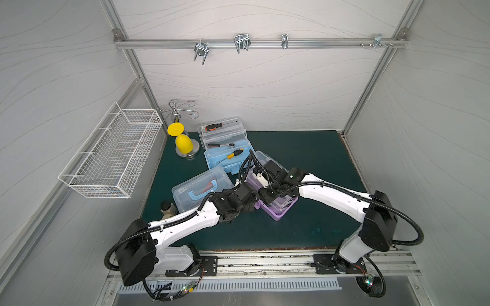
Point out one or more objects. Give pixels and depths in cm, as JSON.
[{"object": "small metal clamp", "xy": [285, 43], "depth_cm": 79.6}, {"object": "right metal bracket hook", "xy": [378, 40], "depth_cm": 78.6}, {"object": "yellow cone on metal stand", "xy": [185, 147], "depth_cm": 96.4}, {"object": "yellow handled screwdriver", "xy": [235, 153], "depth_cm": 109.0}, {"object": "wire hook rack", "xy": [176, 110], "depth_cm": 91.8}, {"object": "white wire basket", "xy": [111, 161], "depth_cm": 69.8}]
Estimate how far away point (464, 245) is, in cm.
60.1
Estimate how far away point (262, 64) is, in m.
0.911
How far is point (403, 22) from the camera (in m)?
0.778
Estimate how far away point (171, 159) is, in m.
1.100
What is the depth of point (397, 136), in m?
0.848
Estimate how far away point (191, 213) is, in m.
0.499
